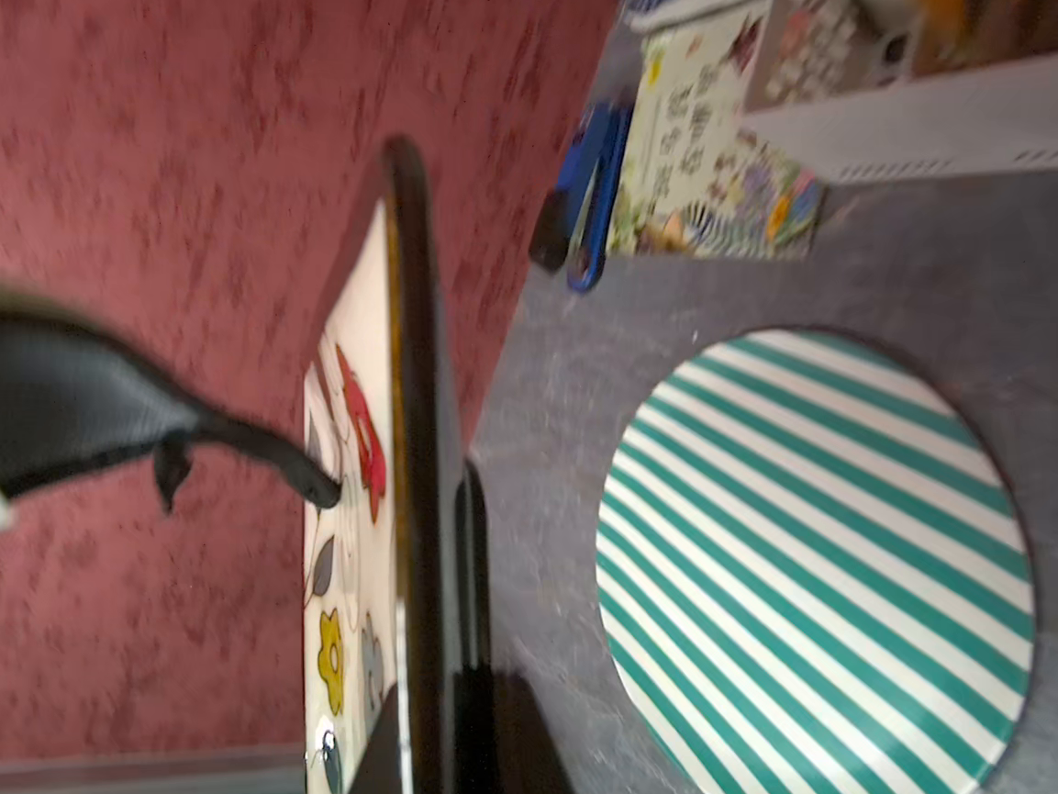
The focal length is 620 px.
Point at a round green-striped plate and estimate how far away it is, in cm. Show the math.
Position in the image: (814, 571)
Edges: (616, 666), (1012, 508)
Apparent size = √((1012 - 616)² + (666 - 508)²) = 426 px
Physical size ≈ 24.9 cm
Distance from the camera = focal length · physical size / apparent size = 620 · 24.9 / 426 = 36.2 cm
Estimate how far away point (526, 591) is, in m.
0.548
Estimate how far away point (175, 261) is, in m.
0.572
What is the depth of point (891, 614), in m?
0.298
